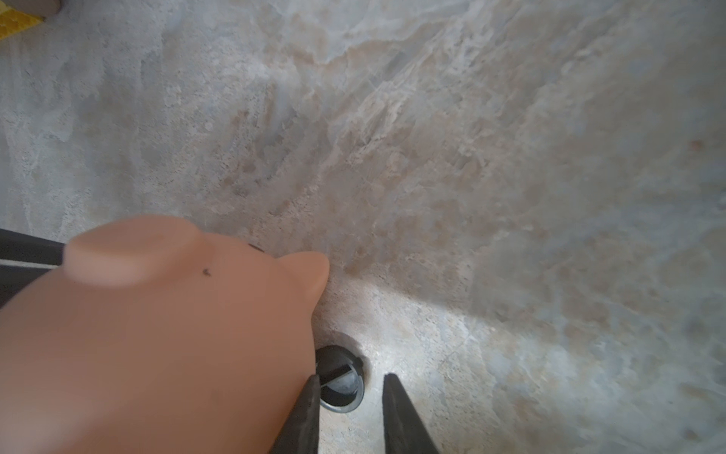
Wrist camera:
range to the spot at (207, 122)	15.1 centimeters
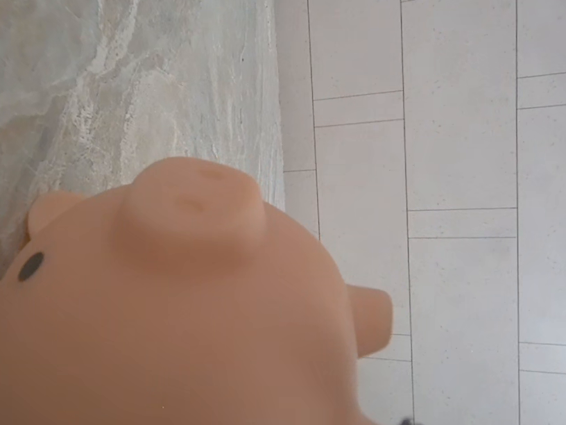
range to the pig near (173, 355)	7.5 centimeters
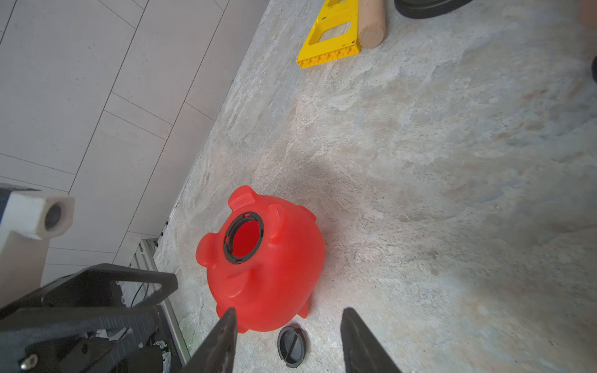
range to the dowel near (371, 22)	24.4 centimeters
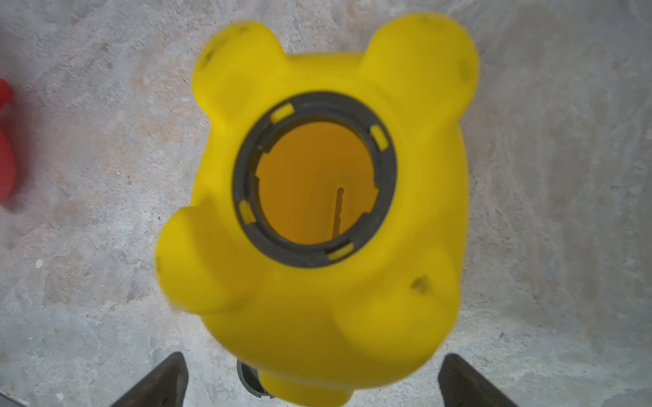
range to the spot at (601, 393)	14.0 centimeters
